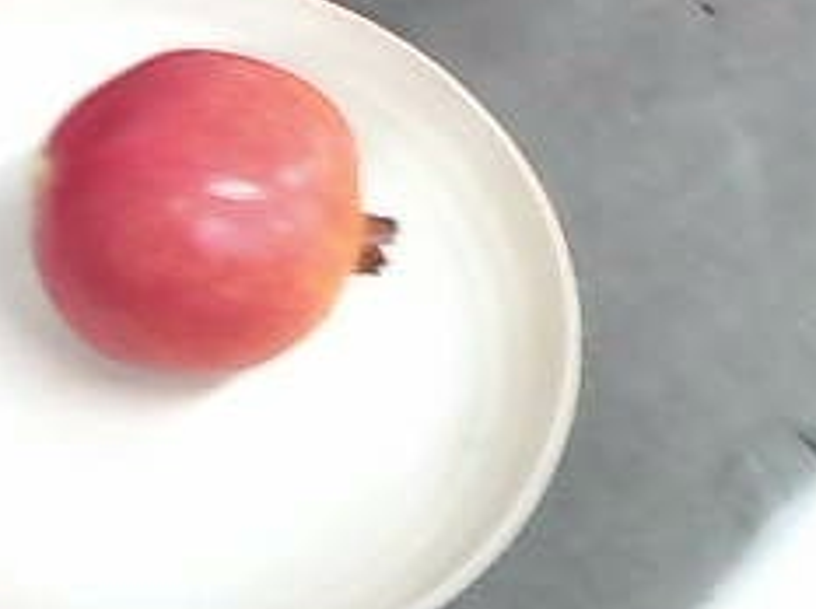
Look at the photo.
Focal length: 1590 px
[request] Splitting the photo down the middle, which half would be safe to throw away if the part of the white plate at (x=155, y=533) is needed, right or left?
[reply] right
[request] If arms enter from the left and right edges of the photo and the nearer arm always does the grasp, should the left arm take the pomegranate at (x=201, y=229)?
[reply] yes
